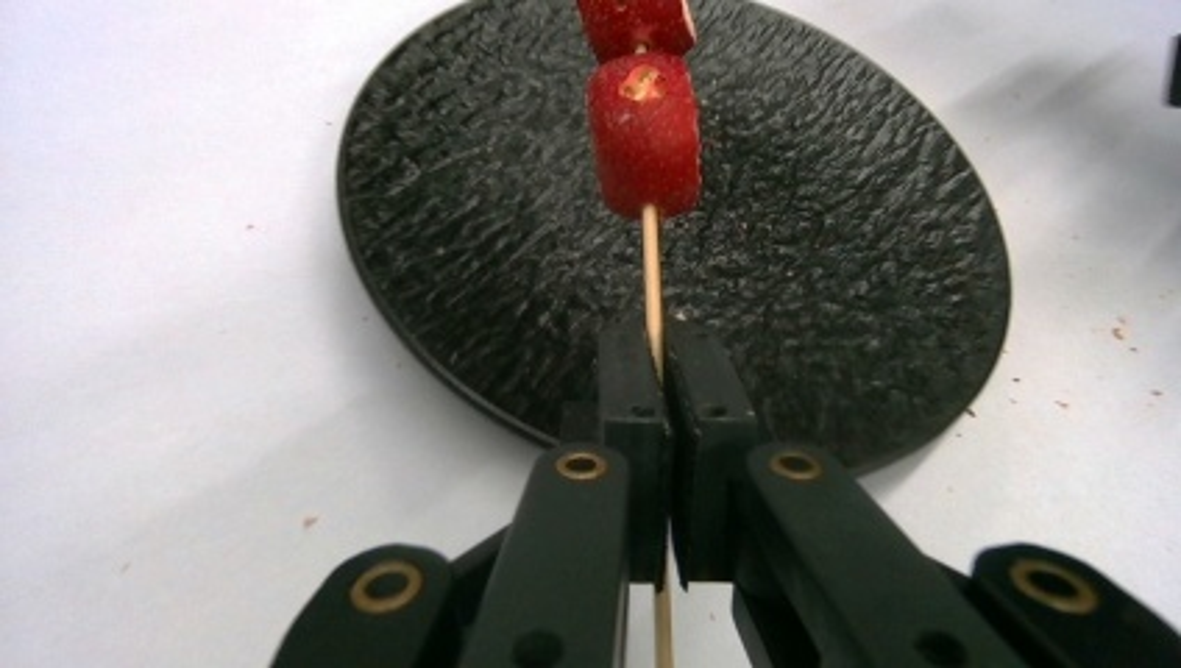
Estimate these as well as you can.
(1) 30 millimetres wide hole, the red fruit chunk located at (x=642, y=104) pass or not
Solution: Yes.
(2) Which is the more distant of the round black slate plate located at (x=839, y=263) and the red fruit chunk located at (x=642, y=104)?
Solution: The round black slate plate, it's more distant.
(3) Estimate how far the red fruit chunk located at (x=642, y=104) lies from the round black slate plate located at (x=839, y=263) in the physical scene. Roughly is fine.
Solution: Approximately 12 centimetres.
